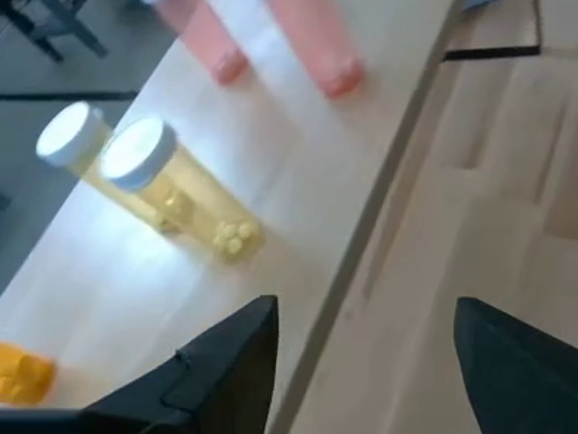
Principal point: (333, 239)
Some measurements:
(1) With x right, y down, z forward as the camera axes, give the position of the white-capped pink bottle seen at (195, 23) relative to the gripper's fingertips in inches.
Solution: (-3.1, -5.0, 5.0)
